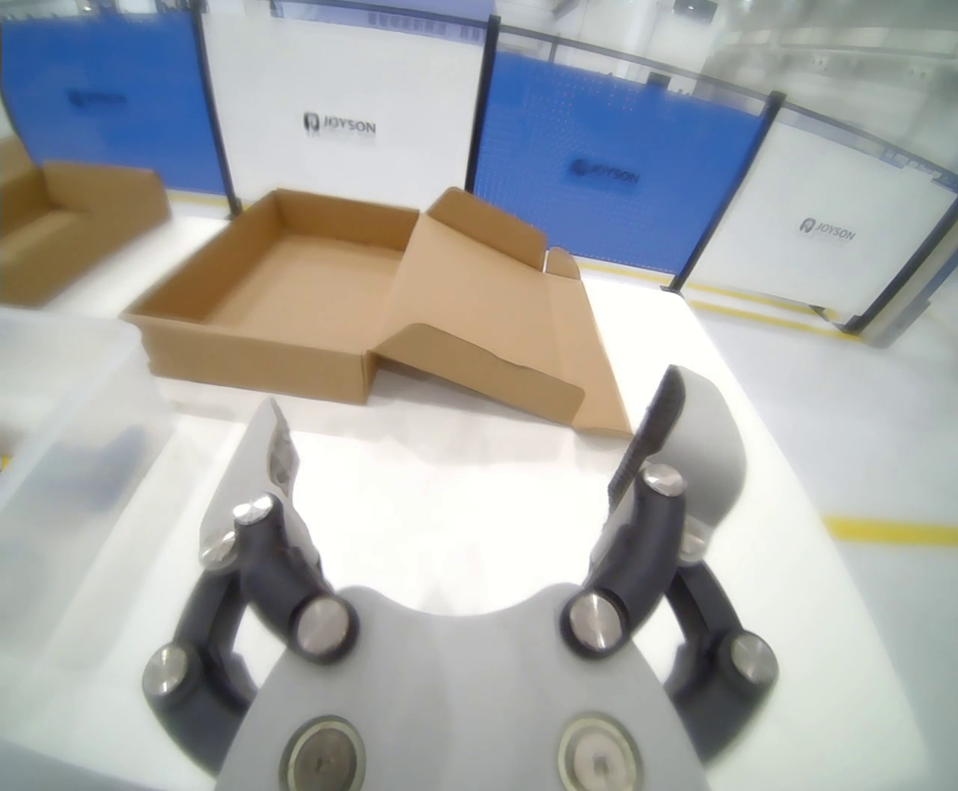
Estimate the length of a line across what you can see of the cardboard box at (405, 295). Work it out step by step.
Real size ≈ 49.1 cm
Edge pixels: (180, 269), (593, 318)
Size in pixels = √((593 - 180)² + (318 - 269)²) = 416 px
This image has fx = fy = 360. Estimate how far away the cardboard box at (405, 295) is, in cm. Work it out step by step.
Distance = focal length × real size / size in pixels = 360 × 49.1 / 416 = 42.5 cm
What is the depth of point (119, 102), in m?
1.925
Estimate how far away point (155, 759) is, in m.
0.165
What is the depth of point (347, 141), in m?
2.022
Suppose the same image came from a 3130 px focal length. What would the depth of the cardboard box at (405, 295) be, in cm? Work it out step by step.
Distance = focal length × real size / size in pixels = 3130 × 49.1 / 416 = 369.4 cm
